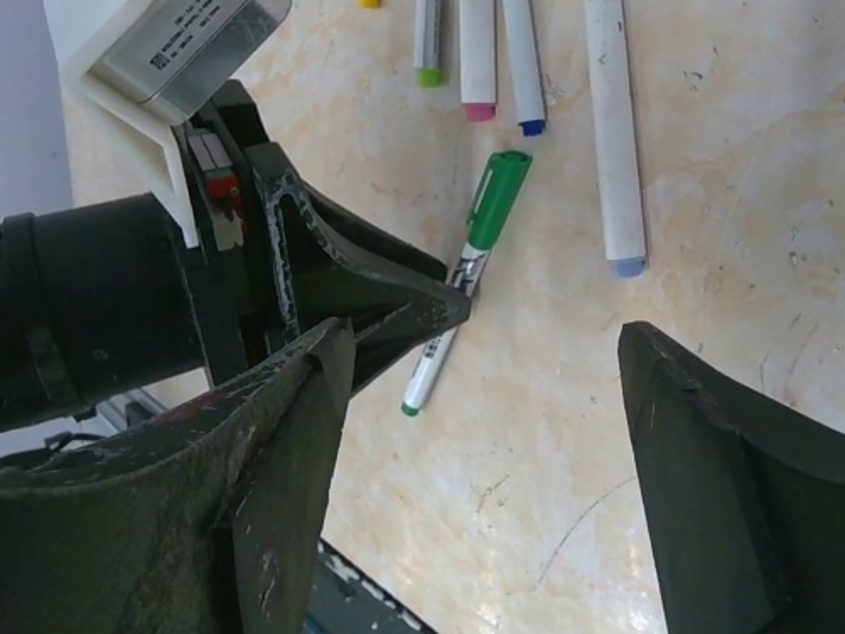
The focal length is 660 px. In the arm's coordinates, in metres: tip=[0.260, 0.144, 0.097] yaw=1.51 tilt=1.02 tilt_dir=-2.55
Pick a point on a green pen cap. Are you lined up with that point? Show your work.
Green pen cap: at (508, 167)
Where the gripper would land if lowered vertically: (681, 276)
Gap right in the image: about -0.067 m
Gap up in the image: about 0.033 m
Image right, in the arm's axes = (cos(yaw), sin(yaw)) = (cos(1.51), sin(1.51)) = (0.061, 0.998)
Image up, in the arm's axes = (-sin(yaw), cos(yaw)) = (-0.998, 0.061)
Move = gap right * image right + gap up * image up = -0.067 * (0.061, 0.998) + 0.033 * (-0.998, 0.061) = (-0.037, -0.065) m
Goal = tip + move = (0.260, 0.144) + (-0.037, -0.065) = (0.223, 0.079) m
Length of the move = sqrt((-0.037)^2 + (-0.065)^2) = 0.075 m
Lined up (within 0.02 m)? 0.075 >= 0.02, so no
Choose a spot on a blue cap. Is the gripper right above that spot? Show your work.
Blue cap: at (628, 268)
Where the gripper would land if lowered vertically: (681, 276)
Gap right in the image: about -0.015 m
Gap up in the image: about 0.001 m
Image right, in the arm's axes = (cos(yaw), sin(yaw)) = (cos(1.51), sin(1.51)) = (0.061, 0.998)
Image up, in the arm's axes = (-sin(yaw), cos(yaw)) = (-0.998, 0.061)
Move = gap right * image right + gap up * image up = -0.015 * (0.061, 0.998) + 0.001 * (-0.998, 0.061) = (-0.002, -0.015) m
Goal = tip + move = (0.260, 0.144) + (-0.002, -0.015) = (0.258, 0.129) m
Length of the move = sqrt((-0.002)^2 + (-0.015)^2) = 0.015 m
Lined up (within 0.02 m)? 0.015 < 0.02, so yes
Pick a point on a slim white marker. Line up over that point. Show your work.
Slim white marker: at (604, 19)
Where the gripper would land if lowered vertically: (681, 276)
Gap right in the image: about -0.025 m
Gap up in the image: about 0.081 m
Image right, in the arm's axes = (cos(yaw), sin(yaw)) = (cos(1.51), sin(1.51)) = (0.061, 0.998)
Image up, in the arm's axes = (-sin(yaw), cos(yaw)) = (-0.998, 0.061)
Move = gap right * image right + gap up * image up = -0.025 * (0.061, 0.998) + 0.081 * (-0.998, 0.061) = (-0.082, -0.020) m
Goal = tip + move = (0.260, 0.144) + (-0.082, -0.020) = (0.178, 0.124) m
Length of the move = sqrt((-0.082)^2 + (-0.020)^2) = 0.084 m
Lined up already (within 0.02 m)? 0.084 >= 0.02, so no
